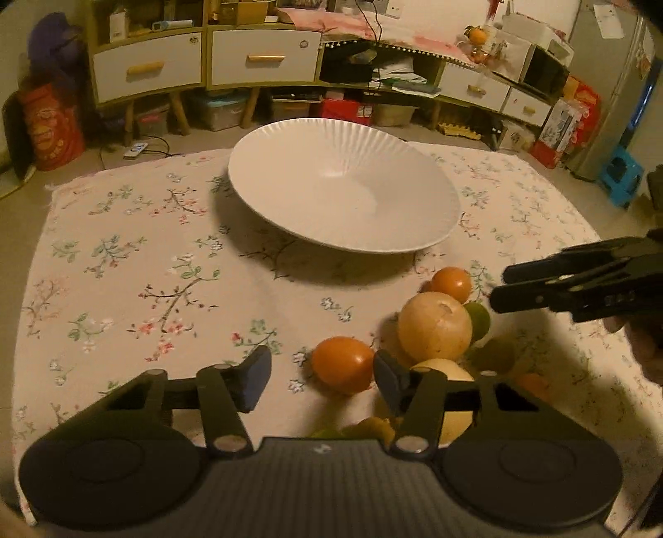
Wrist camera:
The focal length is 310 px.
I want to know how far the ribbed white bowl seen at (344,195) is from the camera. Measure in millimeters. ~293 mm.
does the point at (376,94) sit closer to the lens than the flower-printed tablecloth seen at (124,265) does Nope.
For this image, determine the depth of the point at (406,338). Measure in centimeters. ~18.3 cm.
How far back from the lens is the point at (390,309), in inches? ~8.8 in.
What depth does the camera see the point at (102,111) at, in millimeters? ~749 mm.
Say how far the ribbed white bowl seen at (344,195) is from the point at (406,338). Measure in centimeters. ~16.6 cm.
